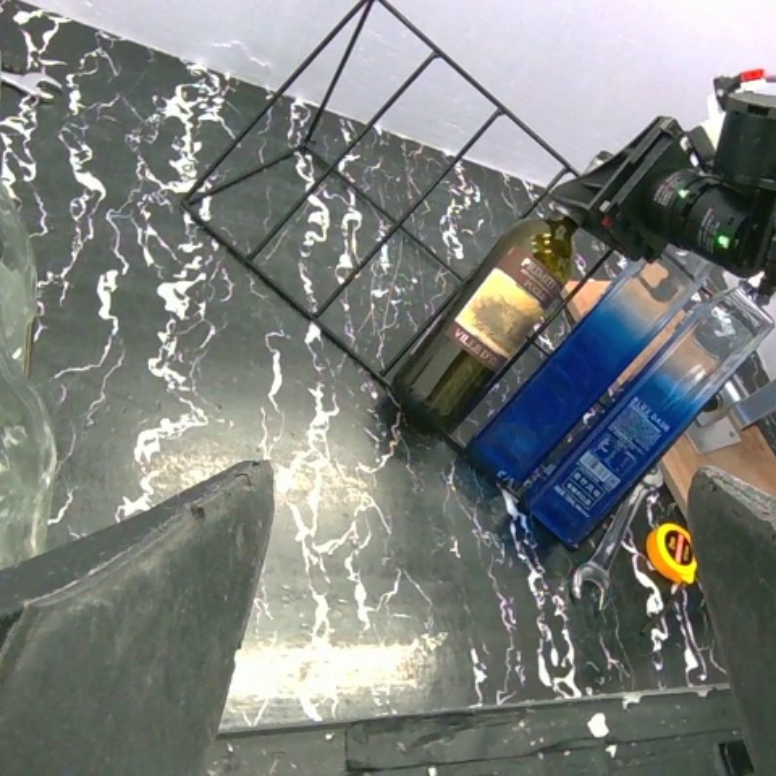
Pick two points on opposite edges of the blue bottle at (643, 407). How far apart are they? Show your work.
Actual size ≈ 6.3 cm
Opposite edges: (625, 391), (676, 438)
Apparent size = √((676 − 625)² + (438 − 391)²) = 69 px
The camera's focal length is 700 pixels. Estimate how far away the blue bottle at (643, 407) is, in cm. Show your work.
Depth = focal length × actual size / apparent size = 700 × 6.3 / 69 = 63.9 cm
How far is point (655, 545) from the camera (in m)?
0.73
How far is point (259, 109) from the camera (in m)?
0.80
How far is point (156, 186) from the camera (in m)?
0.67
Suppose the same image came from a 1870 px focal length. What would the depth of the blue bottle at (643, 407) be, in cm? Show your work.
Depth = focal length × actual size / apparent size = 1870 × 6.3 / 69 = 170.7 cm
